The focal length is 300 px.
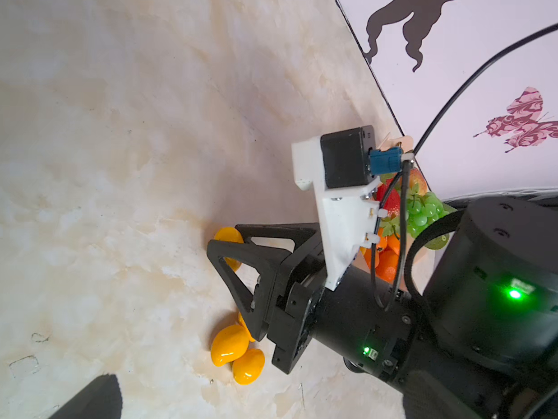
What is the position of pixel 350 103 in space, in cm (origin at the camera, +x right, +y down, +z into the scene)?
(10.6, -14.9, 47.2)

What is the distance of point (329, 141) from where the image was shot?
180 mm

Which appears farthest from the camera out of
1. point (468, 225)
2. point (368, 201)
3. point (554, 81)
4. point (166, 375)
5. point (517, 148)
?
point (517, 148)

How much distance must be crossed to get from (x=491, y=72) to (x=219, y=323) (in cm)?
60.9

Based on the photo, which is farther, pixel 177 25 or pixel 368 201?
pixel 177 25

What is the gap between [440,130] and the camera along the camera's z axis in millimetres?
706

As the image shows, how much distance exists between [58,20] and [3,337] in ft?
0.567

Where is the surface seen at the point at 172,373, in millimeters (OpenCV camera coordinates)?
(-84, 120, 226)

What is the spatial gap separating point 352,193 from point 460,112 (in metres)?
0.599

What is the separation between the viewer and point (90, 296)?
0.602ft

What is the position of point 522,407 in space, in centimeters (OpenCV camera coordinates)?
(11.9, 9.1, 15.4)

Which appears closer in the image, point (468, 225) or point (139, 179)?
point (468, 225)

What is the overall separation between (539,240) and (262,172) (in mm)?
223

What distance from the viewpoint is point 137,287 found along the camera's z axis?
207mm

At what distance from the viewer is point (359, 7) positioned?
494 mm

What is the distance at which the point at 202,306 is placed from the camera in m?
0.251

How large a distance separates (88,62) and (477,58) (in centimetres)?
59.5

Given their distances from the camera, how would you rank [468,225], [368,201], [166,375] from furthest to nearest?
[166,375], [368,201], [468,225]

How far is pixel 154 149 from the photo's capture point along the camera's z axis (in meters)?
0.221

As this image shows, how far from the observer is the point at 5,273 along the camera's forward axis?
0.495 ft

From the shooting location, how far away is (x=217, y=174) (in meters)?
0.266

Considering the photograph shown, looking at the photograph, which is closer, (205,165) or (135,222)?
(135,222)

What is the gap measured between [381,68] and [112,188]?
541 millimetres
